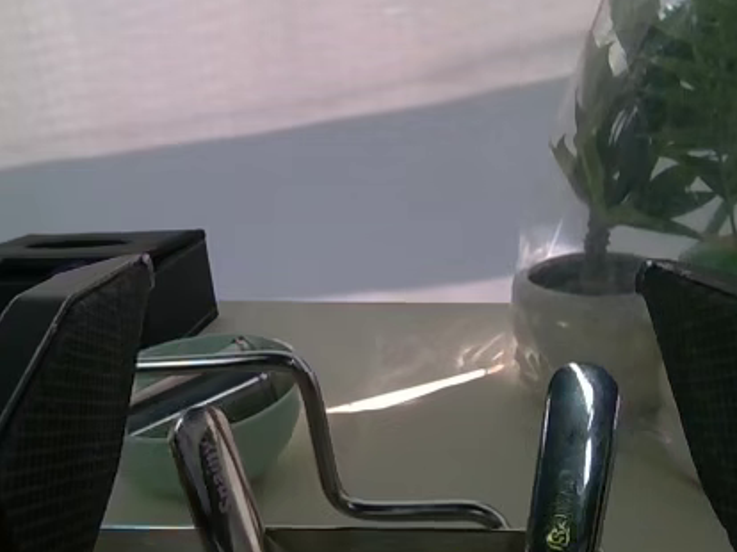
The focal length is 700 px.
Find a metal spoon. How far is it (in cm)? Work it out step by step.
Position in the image: (568, 487)
Edge pixels: (531, 506), (603, 517)
Size in pixels = sqrt((603 - 531)**2 + (517 - 506)**2) = 73 px
True size ~ 1.0 cm
Depth = focal length * true size / size in pixels = 700 * 1.0 / 73 = 9.6 cm
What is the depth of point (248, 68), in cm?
81.9
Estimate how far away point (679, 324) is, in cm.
9.2
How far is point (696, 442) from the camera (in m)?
0.087
